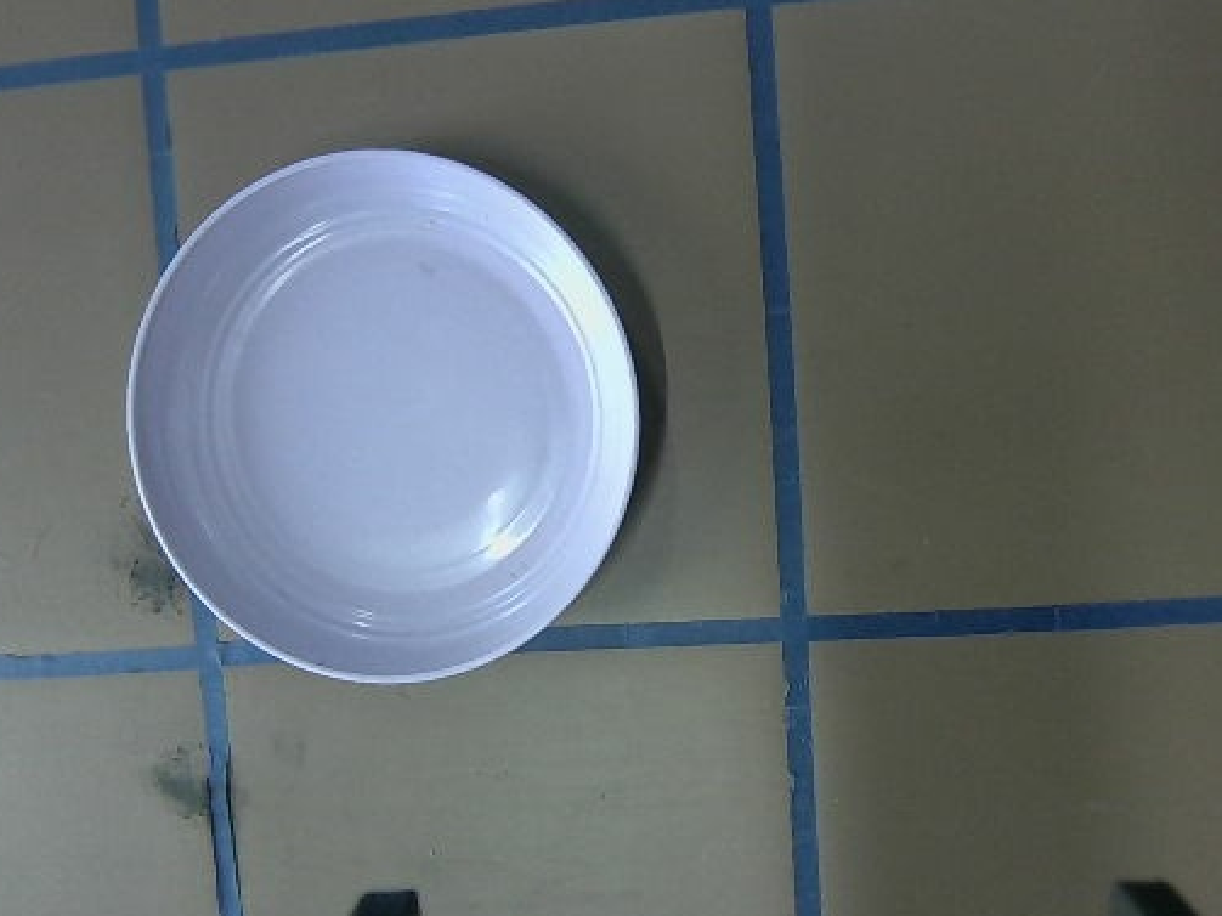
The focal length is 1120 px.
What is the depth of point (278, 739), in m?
0.46
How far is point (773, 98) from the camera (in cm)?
41.6
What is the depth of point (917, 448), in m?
0.42
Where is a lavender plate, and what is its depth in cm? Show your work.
Location: (387, 419)
Edges: (383, 149), (383, 683)
Span in the image = 683 − 149 = 534 px
True span ≈ 19.9 cm
Distance from the camera = focal length × true span / span in the image = 1120 × 19.9 / 534 = 41.7 cm
